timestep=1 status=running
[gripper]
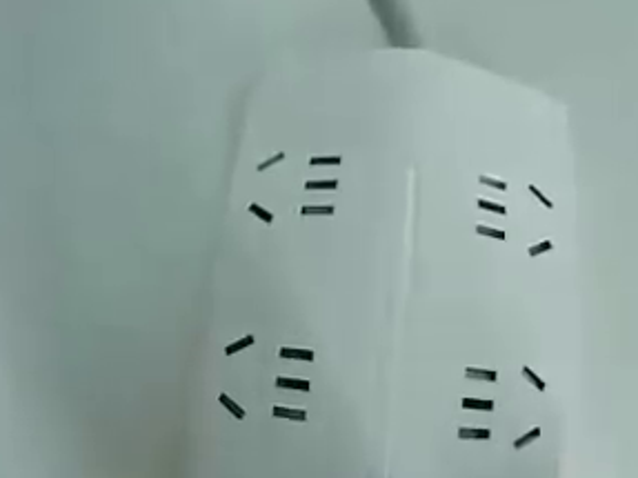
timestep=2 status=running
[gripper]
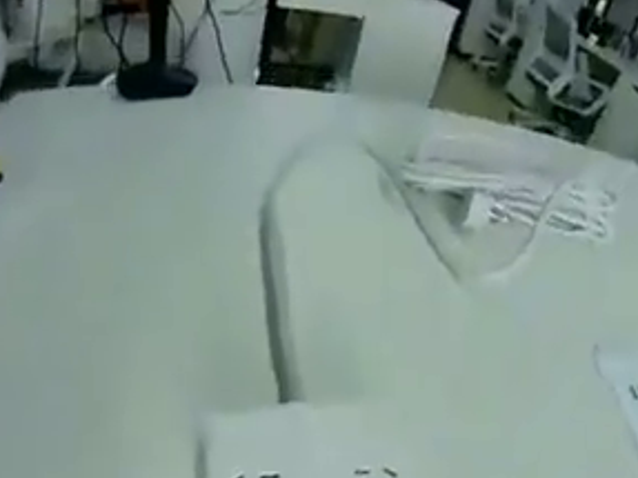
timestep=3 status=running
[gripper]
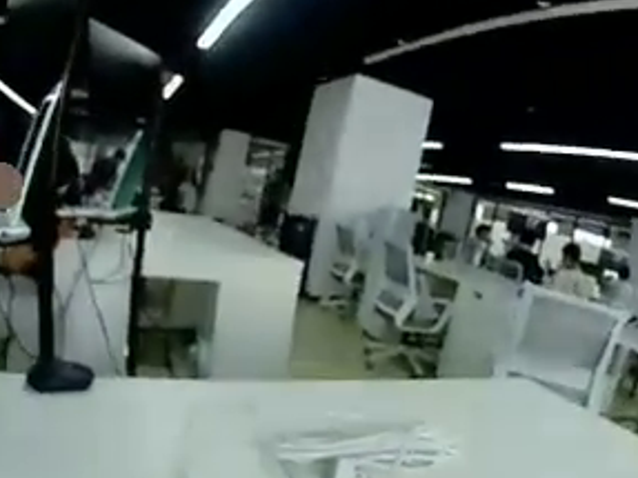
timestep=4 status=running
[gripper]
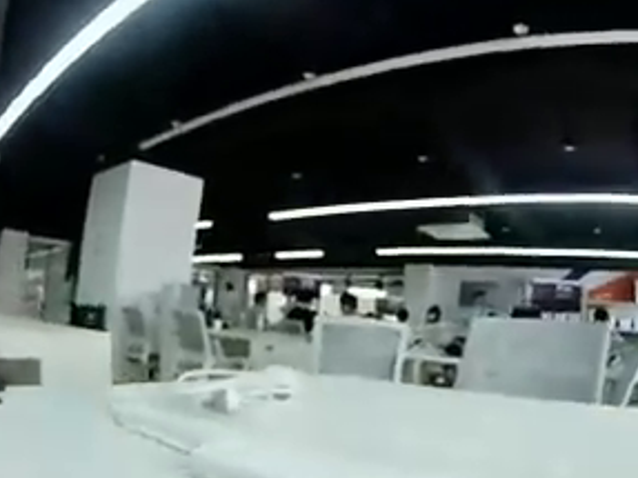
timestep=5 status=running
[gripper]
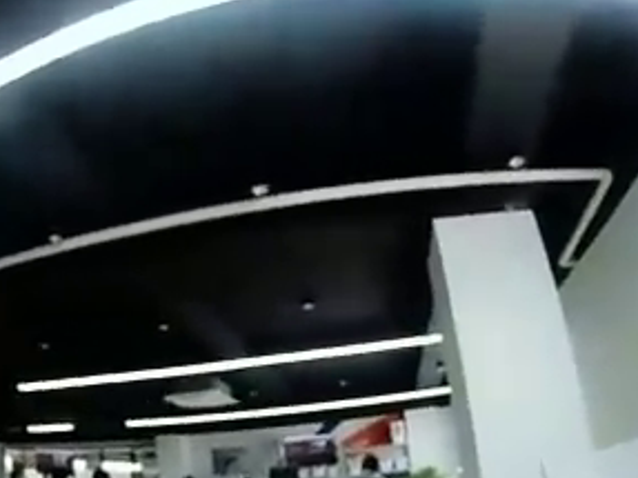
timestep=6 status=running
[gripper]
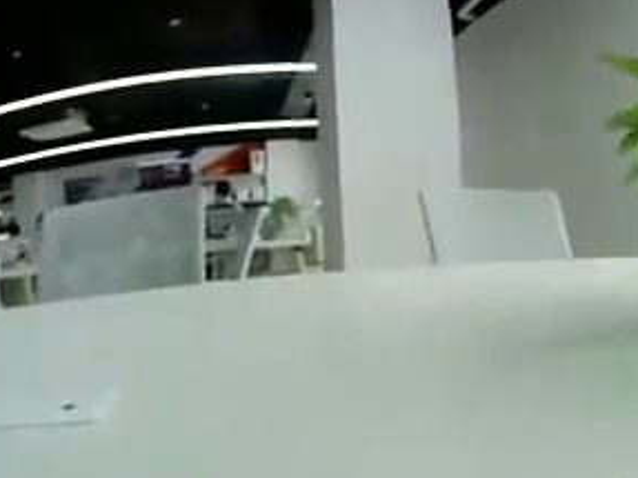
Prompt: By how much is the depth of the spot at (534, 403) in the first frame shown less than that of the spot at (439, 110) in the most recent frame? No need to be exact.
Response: 2.65 m.

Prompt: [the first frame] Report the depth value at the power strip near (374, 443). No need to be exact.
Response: 0.10 m.

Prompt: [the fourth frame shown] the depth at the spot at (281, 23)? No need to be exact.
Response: 2.86 m.

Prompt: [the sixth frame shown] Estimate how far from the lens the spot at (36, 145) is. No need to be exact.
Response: 4.42 m.

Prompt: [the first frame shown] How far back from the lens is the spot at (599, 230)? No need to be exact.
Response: 0.13 m.

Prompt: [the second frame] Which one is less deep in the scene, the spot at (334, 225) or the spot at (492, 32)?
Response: The spot at (334, 225).

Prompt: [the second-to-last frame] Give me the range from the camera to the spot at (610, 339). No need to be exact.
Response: 2.43 m.

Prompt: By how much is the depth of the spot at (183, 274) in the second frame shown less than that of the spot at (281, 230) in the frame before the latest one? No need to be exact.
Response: 2.82 m.

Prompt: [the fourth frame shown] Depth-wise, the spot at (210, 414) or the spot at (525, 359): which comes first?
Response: The spot at (210, 414).

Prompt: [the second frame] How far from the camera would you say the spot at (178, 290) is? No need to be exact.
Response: 0.29 m.

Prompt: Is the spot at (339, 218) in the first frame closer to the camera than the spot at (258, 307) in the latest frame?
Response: Yes.

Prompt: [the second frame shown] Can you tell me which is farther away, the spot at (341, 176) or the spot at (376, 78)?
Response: The spot at (376, 78).

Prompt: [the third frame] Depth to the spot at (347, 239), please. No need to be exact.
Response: 4.25 m.

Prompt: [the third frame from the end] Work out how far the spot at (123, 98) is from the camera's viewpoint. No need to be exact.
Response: 3.85 m.

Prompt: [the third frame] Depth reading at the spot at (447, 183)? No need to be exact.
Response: 5.34 m.

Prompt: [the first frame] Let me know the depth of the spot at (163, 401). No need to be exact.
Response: 0.13 m.

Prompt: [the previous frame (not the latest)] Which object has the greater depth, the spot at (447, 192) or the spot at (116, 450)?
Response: The spot at (116, 450).

